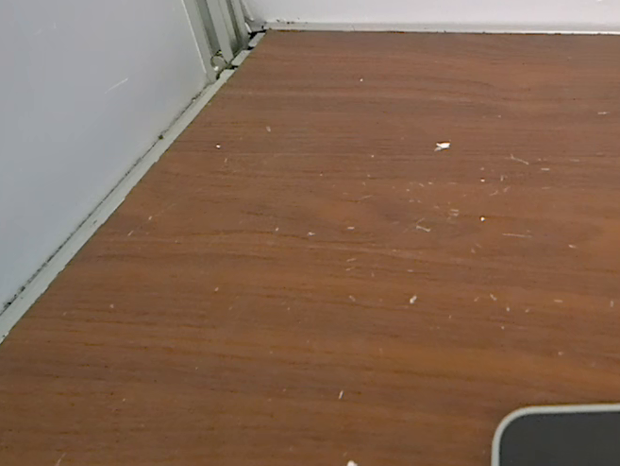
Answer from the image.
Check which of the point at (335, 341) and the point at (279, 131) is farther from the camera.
The point at (279, 131) is deeper.
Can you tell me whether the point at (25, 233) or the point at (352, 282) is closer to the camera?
The point at (352, 282) is closest.
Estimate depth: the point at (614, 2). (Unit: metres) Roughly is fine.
Maybe 0.42 m.
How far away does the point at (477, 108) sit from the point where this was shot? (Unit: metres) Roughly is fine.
Maybe 0.36 m.
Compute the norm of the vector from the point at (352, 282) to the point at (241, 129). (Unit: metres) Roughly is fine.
Looks like 0.15 m.
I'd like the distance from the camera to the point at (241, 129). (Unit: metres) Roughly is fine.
Estimated at 0.40 m.
